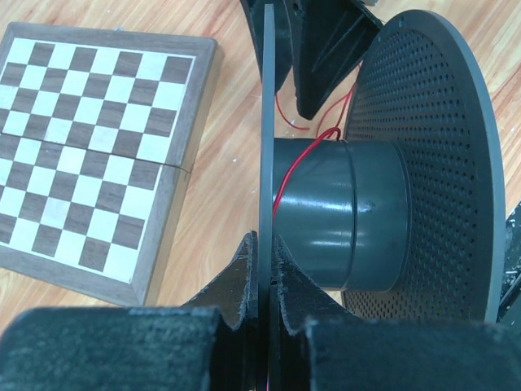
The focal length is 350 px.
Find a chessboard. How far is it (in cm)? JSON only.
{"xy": [63, 199], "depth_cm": 37.1}
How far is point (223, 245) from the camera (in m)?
0.351
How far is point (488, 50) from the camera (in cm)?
33.1
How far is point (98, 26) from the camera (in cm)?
43.8
